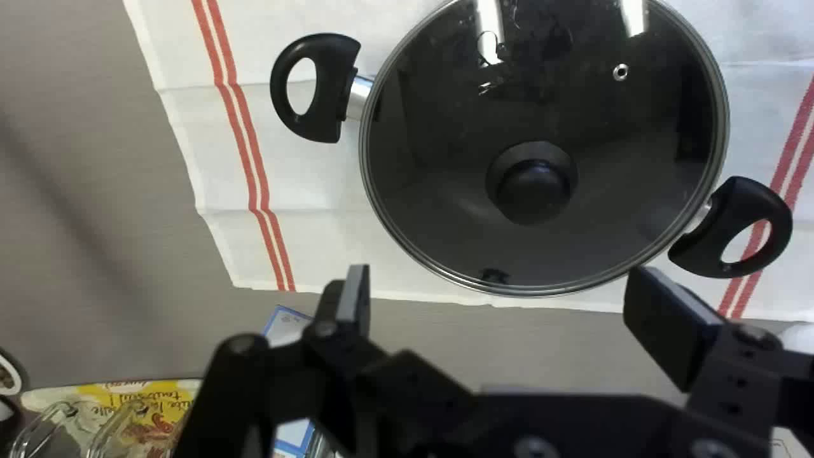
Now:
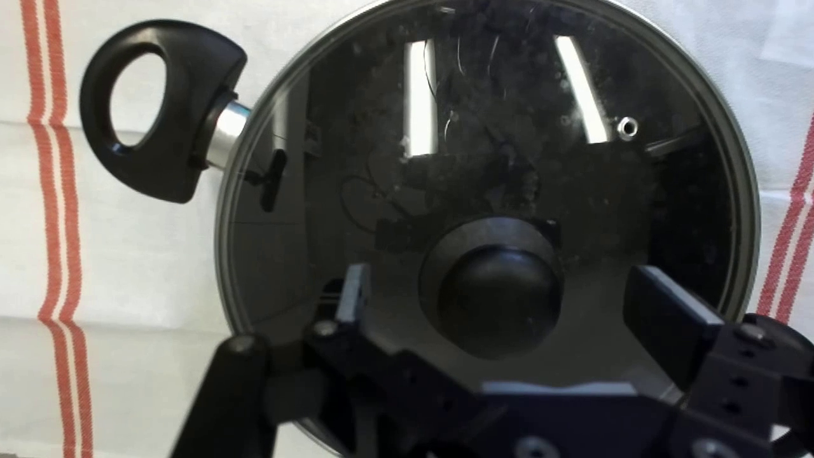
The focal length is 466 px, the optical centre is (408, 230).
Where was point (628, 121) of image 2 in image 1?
[623, 64]
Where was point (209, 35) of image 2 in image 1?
[338, 38]
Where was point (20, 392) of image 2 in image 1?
[246, 253]
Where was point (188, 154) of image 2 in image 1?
[335, 114]
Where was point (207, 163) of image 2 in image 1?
[346, 117]
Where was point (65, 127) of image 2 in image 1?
[238, 85]
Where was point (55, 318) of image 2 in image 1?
[258, 208]
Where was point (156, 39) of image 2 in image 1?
[307, 49]
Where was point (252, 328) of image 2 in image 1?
[389, 214]
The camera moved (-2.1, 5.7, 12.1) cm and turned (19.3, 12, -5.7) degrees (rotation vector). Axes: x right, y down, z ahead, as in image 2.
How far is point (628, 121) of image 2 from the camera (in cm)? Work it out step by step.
In image 1: (623, 64)
Lens distortion: small
With the camera's turn undone = (623, 64) rotated by (-19.3, -12, 5.7) degrees = (512, 248)
Shift in y = 248 − 121 = 127 px
Pixels from centre = 248 − 230 = 18 px
Depth = (focal length × move down − pixels from centre × move ahead) ÷ shift = (466 × 5.7 − 18 × 12.1) ÷ 127 = (2656.2 − 217.8) ÷ 127 = 2438.4 ÷ 127 = 19.2 cm
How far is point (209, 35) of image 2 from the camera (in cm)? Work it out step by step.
In image 1: (338, 38)
Lens distortion: small
With the camera's turn undone = (338, 38) rotated by (-19.3, -12, 5.7) degrees = (254, 190)
Shift in y = 190 − 35 = 155 px
Pixels from centre = 190 − 230 = -40 px
Depth = (focal length × move down − pixels from centre × move ahead) ÷ shift = (466 × 5.7 − (-40) × 12.1) ÷ 155 = (2656.2 − (-484)) ÷ 155 = 3140.2 ÷ 155 = 20.3 cm
